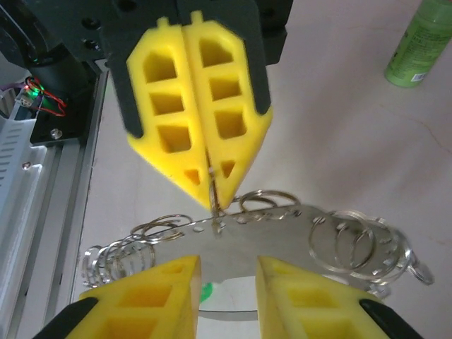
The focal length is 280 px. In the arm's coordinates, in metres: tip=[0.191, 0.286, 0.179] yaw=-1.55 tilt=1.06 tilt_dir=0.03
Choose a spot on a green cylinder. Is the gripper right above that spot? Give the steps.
Green cylinder: pixel (426, 38)
Going straight down, the gripper lands at: (231, 320)
Gap right in the picture ≈ 0.231 m
Gap up in the picture ≈ 0.284 m
Picture right, in the arm's axes = (cos(yaw), sin(yaw)) = (cos(-1.55), sin(-1.55)) = (0.021, -1.000)
Picture up, in the arm's axes = (-sin(yaw), cos(yaw)) = (1.000, 0.021)
Move = gap right × picture right + gap up × picture up = 0.231 × (0.021, -1.000) + 0.284 × (1.000, 0.021) = (0.289, -0.225) m
Goal = tip + move = (0.191, 0.286) + (0.289, -0.225) = (0.480, 0.061) m
Distance to move = √(0.289² + (-0.225)²) = 0.366 m
Lined up (within 0.02 m)? 0.366 ≥ 0.02, so no
